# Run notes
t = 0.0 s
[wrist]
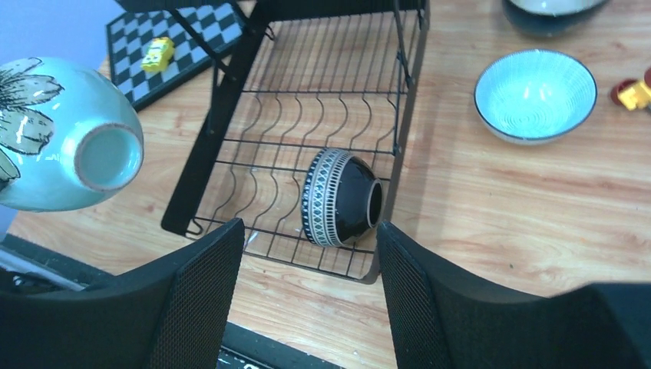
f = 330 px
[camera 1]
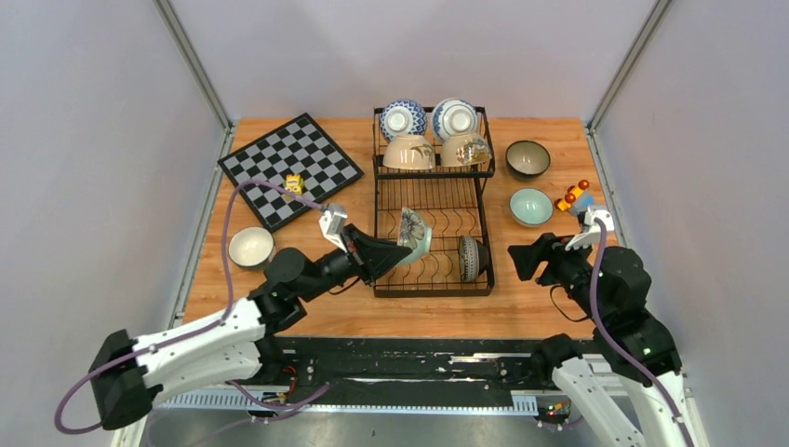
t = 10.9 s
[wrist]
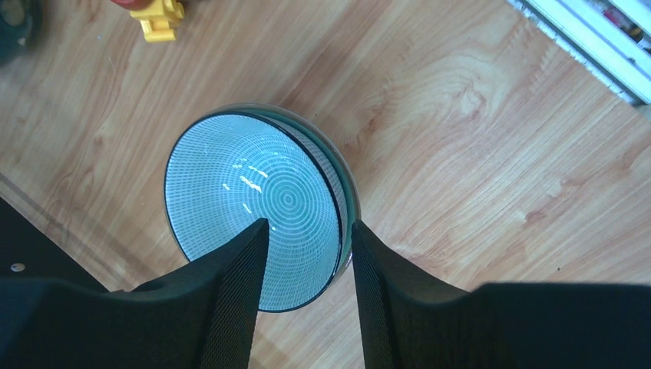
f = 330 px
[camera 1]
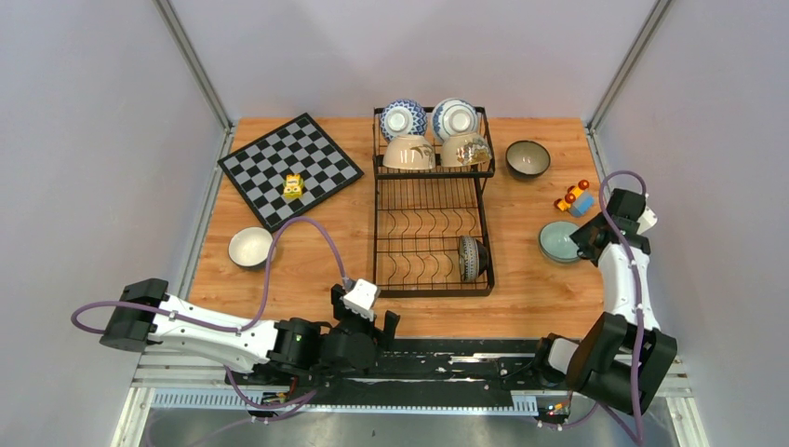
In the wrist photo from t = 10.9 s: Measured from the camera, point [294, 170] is 0.189 metres away.
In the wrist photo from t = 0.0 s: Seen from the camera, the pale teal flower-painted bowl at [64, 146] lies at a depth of 0.211 metres.
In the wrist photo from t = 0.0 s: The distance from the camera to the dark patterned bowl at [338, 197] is 0.321 metres.
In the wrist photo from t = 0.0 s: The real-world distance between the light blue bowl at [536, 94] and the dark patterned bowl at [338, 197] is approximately 0.264 metres.
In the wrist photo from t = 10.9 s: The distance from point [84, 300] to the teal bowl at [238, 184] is 0.160 metres.
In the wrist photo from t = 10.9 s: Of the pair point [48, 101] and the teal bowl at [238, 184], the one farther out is point [48, 101].
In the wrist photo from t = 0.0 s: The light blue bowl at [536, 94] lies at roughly 0.377 metres from the camera.
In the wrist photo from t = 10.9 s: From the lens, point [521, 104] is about 0.197 metres away.
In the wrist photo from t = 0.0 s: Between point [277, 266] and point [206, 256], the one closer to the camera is point [206, 256].
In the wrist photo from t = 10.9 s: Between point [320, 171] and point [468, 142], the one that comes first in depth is point [320, 171].
